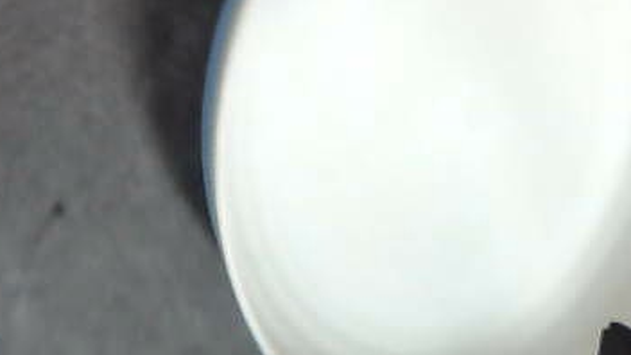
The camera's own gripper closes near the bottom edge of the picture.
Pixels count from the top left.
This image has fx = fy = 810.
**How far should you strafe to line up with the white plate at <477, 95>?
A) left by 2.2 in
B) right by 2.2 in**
B)

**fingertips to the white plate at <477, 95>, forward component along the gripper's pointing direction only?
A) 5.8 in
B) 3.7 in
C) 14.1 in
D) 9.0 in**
A)

